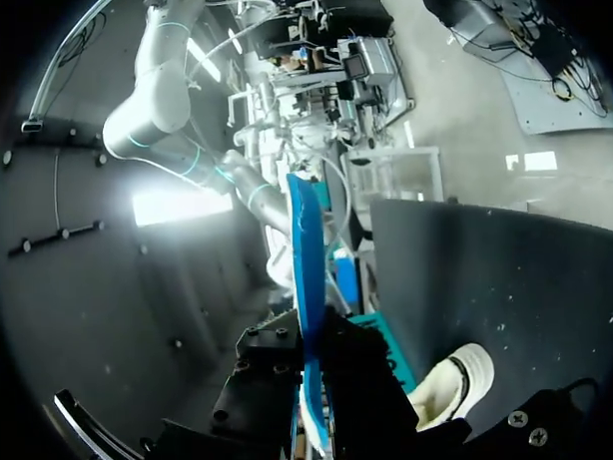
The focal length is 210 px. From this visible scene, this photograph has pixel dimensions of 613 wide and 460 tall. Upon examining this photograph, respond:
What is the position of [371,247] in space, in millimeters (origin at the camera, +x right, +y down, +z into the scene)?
(446, 122, 1392)

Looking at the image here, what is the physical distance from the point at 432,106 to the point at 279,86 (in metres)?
1.301

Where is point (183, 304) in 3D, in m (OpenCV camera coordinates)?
(-1.876, 1.119, 2.664)

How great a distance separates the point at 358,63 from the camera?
1.286 metres

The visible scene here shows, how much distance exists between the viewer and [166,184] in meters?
2.405

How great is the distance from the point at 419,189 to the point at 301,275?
1.744 m

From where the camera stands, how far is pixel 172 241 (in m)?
2.665

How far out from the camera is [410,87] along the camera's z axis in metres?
1.229

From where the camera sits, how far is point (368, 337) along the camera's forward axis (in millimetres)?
82

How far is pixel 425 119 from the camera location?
119.7 cm

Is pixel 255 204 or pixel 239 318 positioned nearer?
pixel 255 204

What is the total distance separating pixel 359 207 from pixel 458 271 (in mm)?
1084

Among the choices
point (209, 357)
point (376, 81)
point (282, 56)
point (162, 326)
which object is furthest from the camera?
point (209, 357)

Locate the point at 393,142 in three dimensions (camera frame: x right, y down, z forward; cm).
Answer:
(87.5, -89.2, 187.3)

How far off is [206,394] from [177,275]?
1.900 m

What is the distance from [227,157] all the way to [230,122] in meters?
1.434

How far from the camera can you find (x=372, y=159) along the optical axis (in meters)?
1.243

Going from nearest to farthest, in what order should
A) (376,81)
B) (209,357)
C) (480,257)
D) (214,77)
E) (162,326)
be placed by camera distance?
1. (480,257)
2. (376,81)
3. (162,326)
4. (209,357)
5. (214,77)

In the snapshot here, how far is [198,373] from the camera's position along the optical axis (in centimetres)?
247.9

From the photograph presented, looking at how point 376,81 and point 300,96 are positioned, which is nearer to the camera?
point 376,81

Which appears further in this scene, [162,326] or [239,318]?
[239,318]

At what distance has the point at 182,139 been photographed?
0.390m

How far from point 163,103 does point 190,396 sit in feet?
11.731
